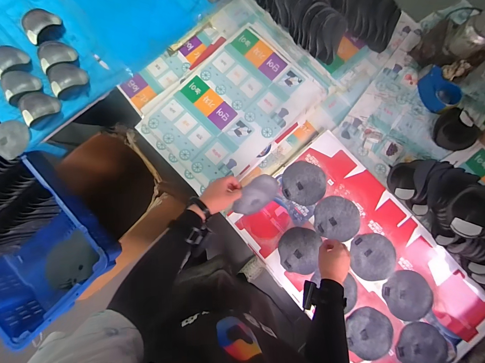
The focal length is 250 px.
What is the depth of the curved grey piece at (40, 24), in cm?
94.5
